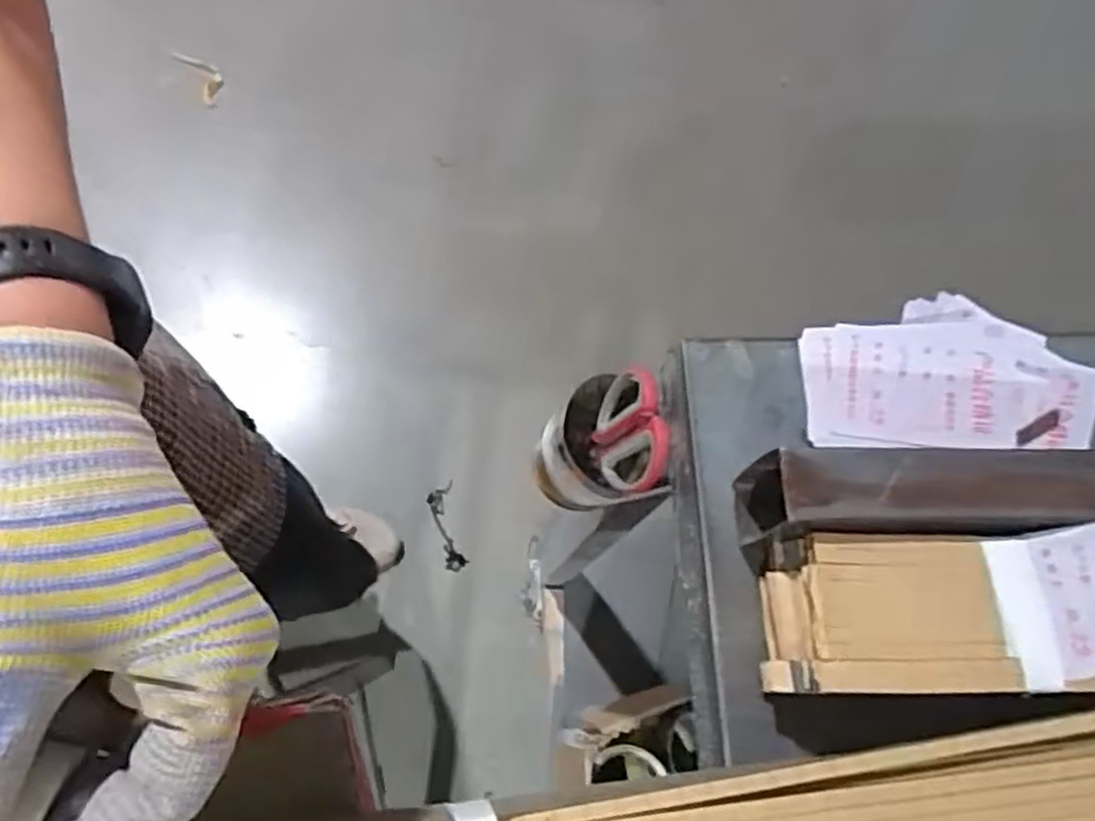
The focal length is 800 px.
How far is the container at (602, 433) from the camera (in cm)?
58.8
